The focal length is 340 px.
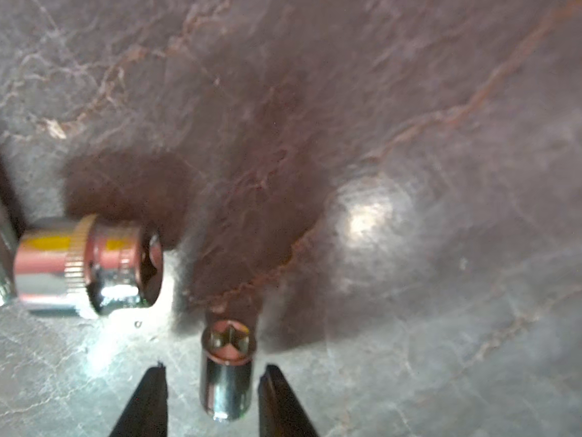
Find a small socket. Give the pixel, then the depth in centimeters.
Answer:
(227, 376), 9.3 centimeters

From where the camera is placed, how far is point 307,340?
4.29 inches

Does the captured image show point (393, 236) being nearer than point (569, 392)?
Yes

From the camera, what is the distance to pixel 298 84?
0.080m

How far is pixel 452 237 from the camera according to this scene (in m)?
0.099

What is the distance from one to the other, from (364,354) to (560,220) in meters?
0.057

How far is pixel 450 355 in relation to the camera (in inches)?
4.52

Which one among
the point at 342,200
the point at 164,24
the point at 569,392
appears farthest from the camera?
the point at 569,392

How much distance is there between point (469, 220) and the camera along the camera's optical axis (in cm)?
9.8

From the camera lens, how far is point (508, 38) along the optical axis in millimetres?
82

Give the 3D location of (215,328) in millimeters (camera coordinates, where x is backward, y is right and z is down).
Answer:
(-99, -22, 29)

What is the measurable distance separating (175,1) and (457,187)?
7.8 cm

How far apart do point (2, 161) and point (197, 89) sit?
0.058 m

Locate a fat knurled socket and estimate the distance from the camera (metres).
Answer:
(90, 266), 0.069 metres

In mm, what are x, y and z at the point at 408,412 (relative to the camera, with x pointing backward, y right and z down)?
(-123, 34, 56)

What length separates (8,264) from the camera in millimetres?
79

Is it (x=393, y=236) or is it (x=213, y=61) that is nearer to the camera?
(x=213, y=61)

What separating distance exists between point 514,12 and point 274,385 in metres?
0.092

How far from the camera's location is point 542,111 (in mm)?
89
